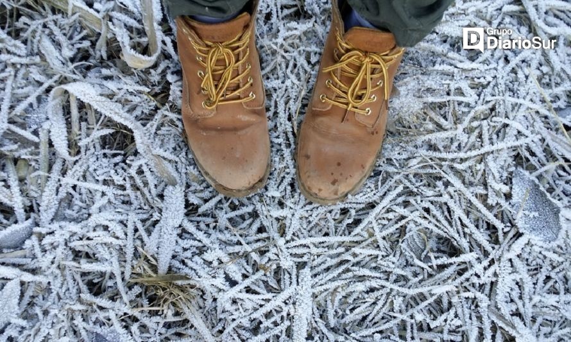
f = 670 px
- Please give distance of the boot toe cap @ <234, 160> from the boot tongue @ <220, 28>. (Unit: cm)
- 18.5cm
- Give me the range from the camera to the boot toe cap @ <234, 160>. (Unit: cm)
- 89.4cm
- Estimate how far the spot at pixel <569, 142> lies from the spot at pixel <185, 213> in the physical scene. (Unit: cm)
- 55.6cm
